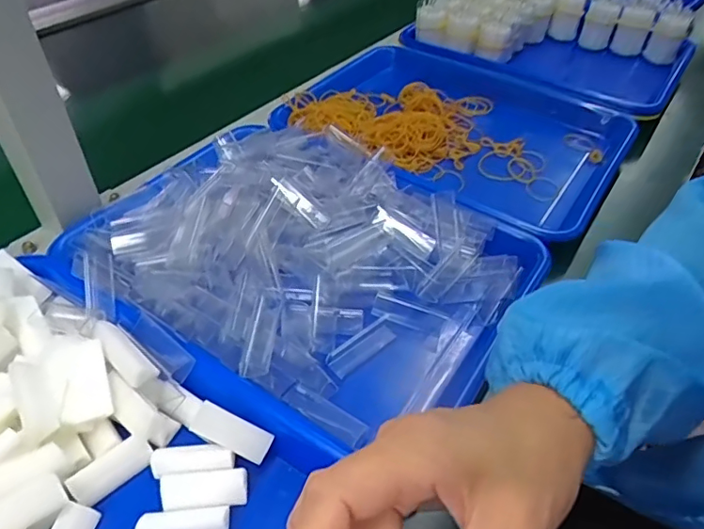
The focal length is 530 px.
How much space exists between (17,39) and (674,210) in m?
0.428

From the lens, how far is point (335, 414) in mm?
342

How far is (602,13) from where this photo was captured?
2.326 feet

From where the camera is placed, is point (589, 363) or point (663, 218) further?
point (663, 218)

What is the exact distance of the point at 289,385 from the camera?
1.151ft

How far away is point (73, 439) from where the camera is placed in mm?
308

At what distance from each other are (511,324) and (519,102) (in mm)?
417

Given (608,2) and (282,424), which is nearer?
(282,424)

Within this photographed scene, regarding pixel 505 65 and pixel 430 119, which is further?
pixel 505 65

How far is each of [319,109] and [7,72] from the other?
284 mm

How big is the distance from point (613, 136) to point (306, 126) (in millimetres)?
329

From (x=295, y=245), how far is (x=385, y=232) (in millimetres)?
71

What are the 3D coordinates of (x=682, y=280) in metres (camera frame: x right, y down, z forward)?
(0.161, 0.008, 0.260)

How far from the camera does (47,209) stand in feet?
1.407

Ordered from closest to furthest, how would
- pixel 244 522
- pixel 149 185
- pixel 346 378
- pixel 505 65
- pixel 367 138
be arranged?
pixel 244 522
pixel 346 378
pixel 149 185
pixel 367 138
pixel 505 65

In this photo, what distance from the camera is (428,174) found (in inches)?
20.77

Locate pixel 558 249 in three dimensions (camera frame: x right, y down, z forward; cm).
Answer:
(17.0, -1.2, 43.9)

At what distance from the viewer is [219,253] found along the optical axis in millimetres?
388

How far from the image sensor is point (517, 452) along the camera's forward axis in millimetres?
203

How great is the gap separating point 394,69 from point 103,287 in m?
0.459

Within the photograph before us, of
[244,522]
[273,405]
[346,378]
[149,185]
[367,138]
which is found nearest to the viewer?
[244,522]

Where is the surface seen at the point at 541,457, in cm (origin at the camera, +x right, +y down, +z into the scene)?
(7.5, 7.6, 20.9)

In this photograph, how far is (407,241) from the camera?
42.4 cm
